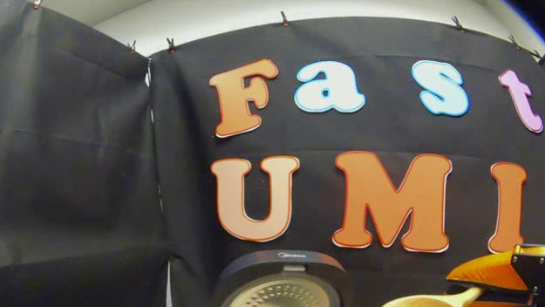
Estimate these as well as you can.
Pixel x=166, y=167 is more remote from the camera than pixel x=373, y=39 by 17 centimeters.
The camera is separated from pixel x=112, y=97 by 97 centimeters.
Taking depth into account, pixel x=166, y=167 and pixel x=133, y=231 are 36 centimeters apart.
The vector from pixel x=112, y=97 to pixel x=287, y=163 has a length of 73 centimeters.
